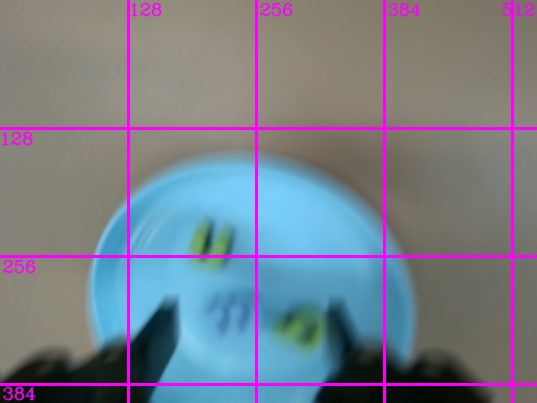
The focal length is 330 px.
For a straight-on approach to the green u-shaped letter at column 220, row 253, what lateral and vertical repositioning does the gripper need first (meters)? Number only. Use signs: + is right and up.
-0.02, 0.03

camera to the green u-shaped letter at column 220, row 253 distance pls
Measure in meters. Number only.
0.20

